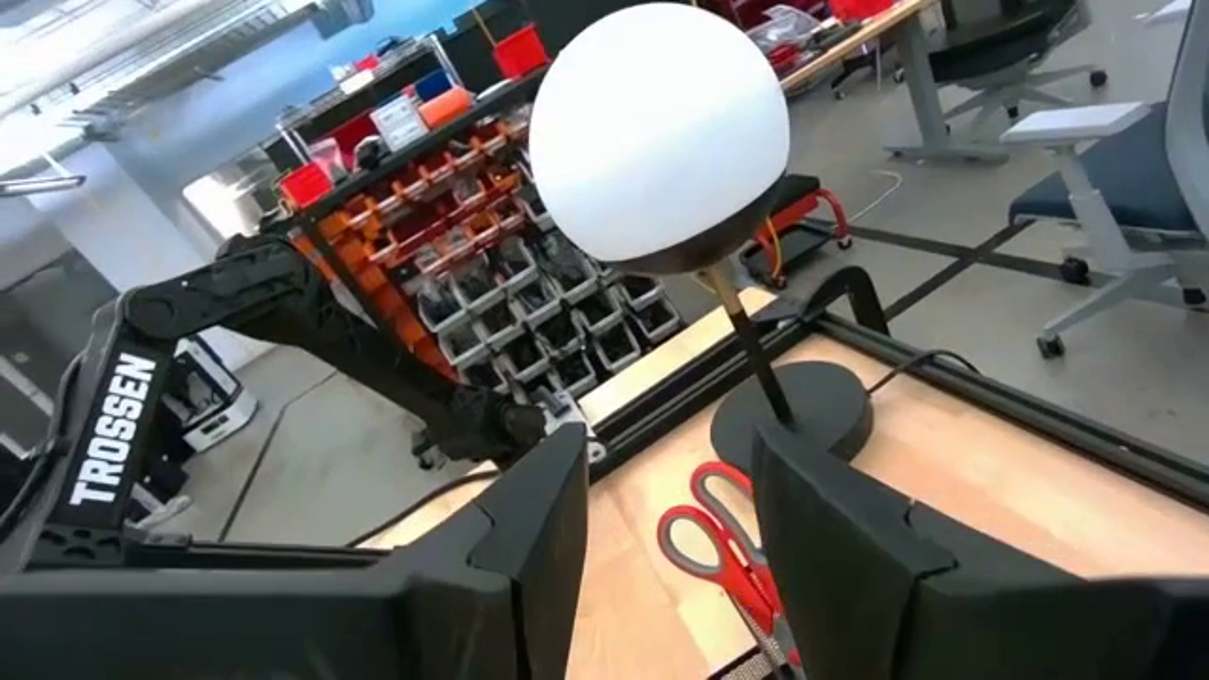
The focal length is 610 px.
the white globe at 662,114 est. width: 7.2 inches
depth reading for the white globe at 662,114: 15.8 inches
